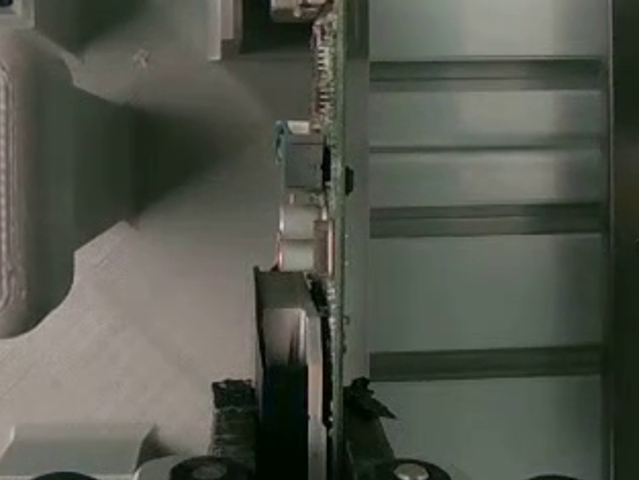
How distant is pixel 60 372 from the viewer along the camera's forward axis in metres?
0.212

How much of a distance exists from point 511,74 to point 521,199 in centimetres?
3.4

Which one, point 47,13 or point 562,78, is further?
point 562,78

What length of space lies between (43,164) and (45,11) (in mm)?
114

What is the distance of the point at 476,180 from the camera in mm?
224

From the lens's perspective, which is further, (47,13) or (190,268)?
(190,268)

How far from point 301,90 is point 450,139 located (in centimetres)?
4.4

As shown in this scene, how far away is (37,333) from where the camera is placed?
210mm

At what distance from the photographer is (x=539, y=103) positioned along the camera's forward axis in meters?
0.223

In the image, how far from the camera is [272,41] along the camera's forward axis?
0.202 metres

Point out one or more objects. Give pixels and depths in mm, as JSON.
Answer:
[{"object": "gpu", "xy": [303, 174], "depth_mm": 144}]

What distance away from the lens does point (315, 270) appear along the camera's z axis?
5.87 inches

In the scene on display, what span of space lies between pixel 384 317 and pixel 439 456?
4.1 centimetres

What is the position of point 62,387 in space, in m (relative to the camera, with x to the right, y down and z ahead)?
(-0.068, 0.039, 0.212)

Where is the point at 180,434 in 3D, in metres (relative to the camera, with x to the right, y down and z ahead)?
(-0.037, 0.051, 0.217)

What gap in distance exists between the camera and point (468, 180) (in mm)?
224

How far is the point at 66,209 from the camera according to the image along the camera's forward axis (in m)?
0.081
